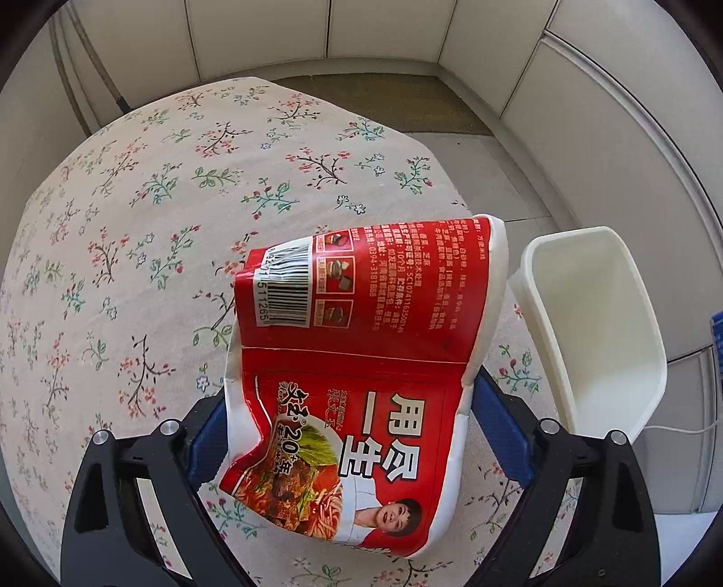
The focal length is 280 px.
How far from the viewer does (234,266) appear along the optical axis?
6.54 inches

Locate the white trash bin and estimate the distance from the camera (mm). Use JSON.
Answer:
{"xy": [588, 325], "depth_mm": 306}

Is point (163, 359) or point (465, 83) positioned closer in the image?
point (163, 359)

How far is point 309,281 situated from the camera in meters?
0.077

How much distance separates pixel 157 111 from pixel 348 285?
0.351 metres

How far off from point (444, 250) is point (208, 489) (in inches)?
6.85

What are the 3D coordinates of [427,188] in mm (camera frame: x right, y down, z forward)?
(53, -86, 209)

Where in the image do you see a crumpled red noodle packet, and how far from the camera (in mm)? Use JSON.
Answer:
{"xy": [362, 361], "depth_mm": 91}

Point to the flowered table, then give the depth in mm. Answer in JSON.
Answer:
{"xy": [136, 226], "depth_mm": 168}

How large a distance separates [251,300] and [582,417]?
0.437 metres

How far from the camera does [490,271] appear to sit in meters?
0.080

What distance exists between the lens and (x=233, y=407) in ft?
0.280

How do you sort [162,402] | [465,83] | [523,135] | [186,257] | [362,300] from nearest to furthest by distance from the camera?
1. [362,300]
2. [162,402]
3. [186,257]
4. [523,135]
5. [465,83]

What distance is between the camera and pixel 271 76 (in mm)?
658

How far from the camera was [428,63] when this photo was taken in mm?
728

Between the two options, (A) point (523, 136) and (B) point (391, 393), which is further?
(A) point (523, 136)

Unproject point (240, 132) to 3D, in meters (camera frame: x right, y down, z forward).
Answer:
(-0.115, -0.155, 0.215)

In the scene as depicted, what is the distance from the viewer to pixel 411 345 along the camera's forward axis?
0.088 metres

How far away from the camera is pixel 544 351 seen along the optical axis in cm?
17.2

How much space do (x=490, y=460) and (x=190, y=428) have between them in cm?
16.2
